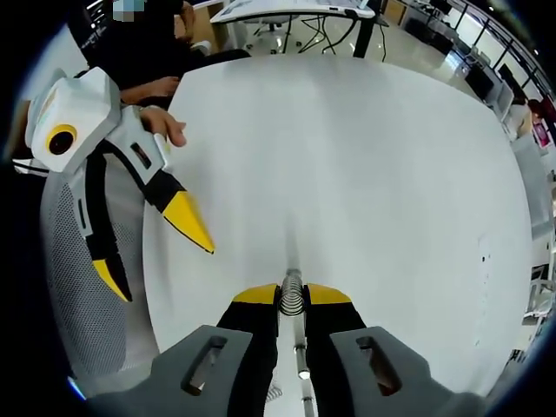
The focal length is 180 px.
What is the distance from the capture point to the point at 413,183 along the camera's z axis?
224 millimetres

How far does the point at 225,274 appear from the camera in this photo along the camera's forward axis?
7.71 inches

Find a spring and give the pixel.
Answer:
(294,296)

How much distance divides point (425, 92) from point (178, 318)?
655 millimetres

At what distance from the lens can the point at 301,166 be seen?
232mm

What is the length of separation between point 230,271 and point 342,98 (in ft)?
1.029

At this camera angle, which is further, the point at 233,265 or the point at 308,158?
the point at 308,158

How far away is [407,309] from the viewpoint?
176 mm

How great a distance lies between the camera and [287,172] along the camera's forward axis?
230 millimetres

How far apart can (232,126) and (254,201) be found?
12.6 cm

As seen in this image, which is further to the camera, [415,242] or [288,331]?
[415,242]

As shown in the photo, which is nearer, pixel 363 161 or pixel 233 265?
pixel 233 265

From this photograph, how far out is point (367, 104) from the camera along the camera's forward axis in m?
0.265

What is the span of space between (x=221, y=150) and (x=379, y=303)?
0.953 ft

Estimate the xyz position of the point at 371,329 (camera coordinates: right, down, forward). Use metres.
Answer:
(0.032, 0.047, 0.051)

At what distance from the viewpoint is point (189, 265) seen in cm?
19.8

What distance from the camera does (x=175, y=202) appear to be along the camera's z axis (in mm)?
109

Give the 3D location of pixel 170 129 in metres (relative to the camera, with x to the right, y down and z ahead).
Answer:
(-0.106, -0.070, 0.136)
